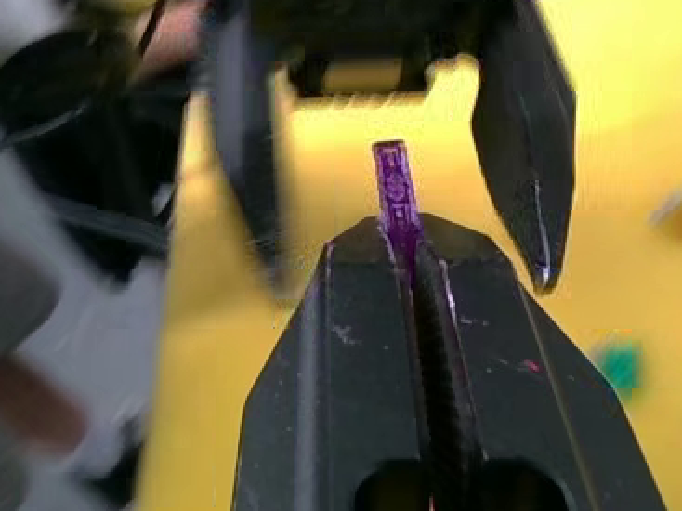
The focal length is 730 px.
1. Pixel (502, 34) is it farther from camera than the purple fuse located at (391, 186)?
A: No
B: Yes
B
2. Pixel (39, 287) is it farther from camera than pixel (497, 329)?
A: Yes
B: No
A
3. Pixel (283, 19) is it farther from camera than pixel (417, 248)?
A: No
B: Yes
B
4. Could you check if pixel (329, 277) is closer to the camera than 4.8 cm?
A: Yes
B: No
B
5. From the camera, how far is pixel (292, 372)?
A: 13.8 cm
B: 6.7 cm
B
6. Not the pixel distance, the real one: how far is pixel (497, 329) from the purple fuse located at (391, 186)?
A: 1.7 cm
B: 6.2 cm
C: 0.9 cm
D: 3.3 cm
D
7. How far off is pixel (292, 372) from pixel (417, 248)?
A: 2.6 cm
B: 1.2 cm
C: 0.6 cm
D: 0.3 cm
A
